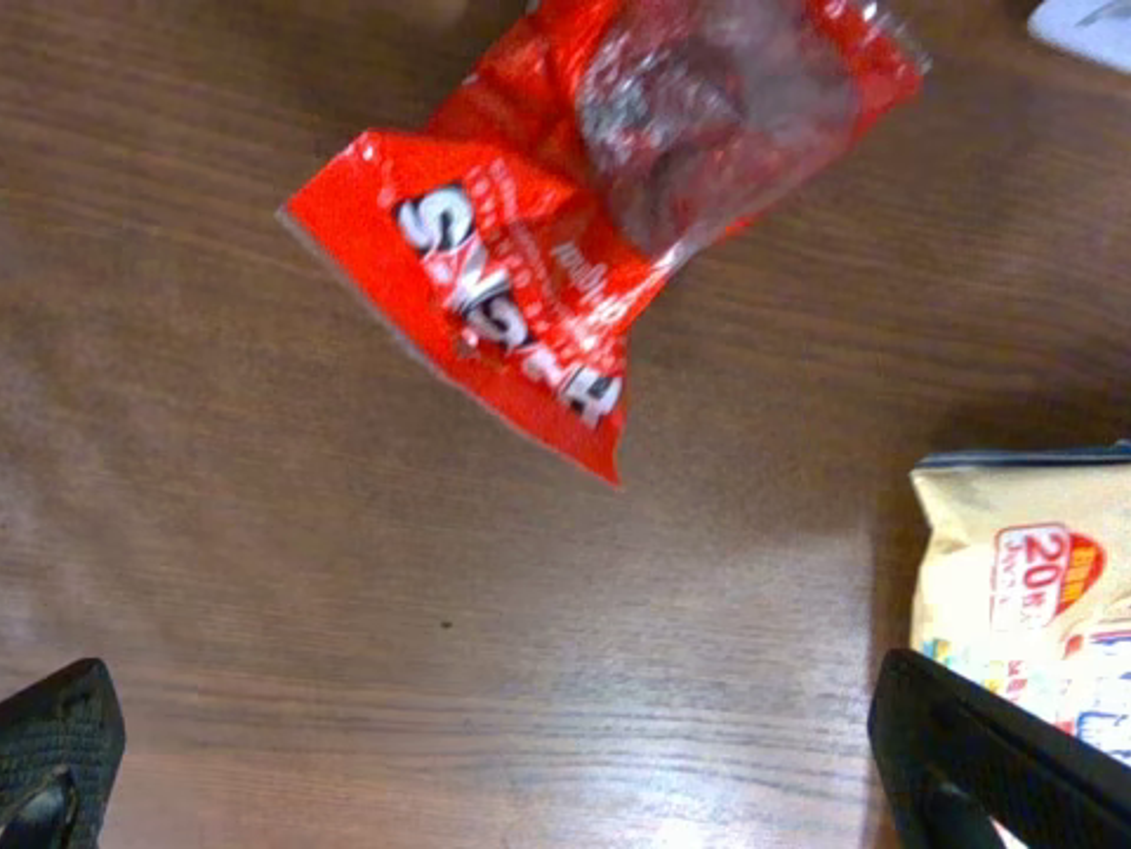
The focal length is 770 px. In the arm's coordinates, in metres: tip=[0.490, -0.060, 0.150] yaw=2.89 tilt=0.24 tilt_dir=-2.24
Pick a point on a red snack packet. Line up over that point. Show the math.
Red snack packet: pixel (649, 114)
Spot straight below the gripper: (451, 416)
Gap right in the image ≈ 0.049 m
Gap up in the image ≈ 0.087 m
Image right, in the arm's axes = (cos(yaw), sin(yaw)) = (cos(2.89), sin(2.89)) = (-0.969, 0.249)
Image up, in the arm's axes = (-sin(yaw), cos(yaw)) = (-0.249, -0.969)
Move = gap right * image right + gap up * image up = 0.049 * (-0.969, 0.249) + 0.087 * (-0.249, -0.969) = (-0.069, -0.072) m
Target = tip + move = (0.490, -0.060) + (-0.069, -0.072) = (0.421, -0.132) m
Length of the move = sqrt((-0.069)^2 + (-0.072)^2) = 0.100 m
Lined up before moving (within 0.02 m)? 0.100 >= 0.02, so no
